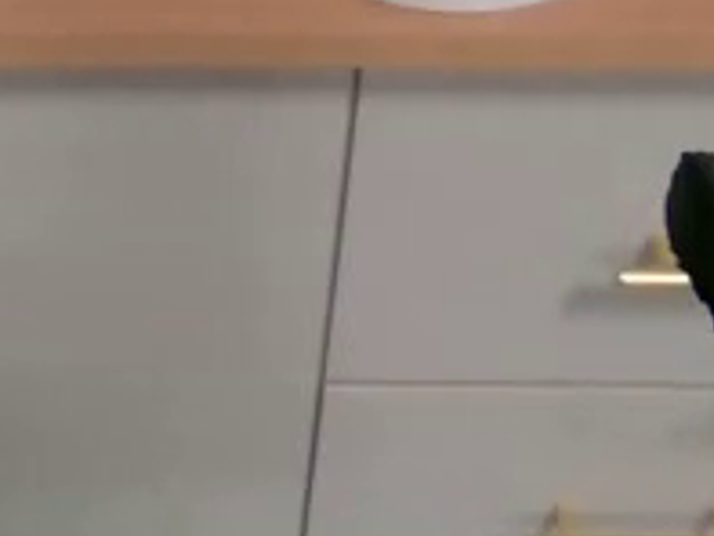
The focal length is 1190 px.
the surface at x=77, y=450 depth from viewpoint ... 67 cm
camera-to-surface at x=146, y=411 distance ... 64 cm
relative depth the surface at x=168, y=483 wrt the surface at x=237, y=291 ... 12 cm
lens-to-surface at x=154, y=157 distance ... 50 cm
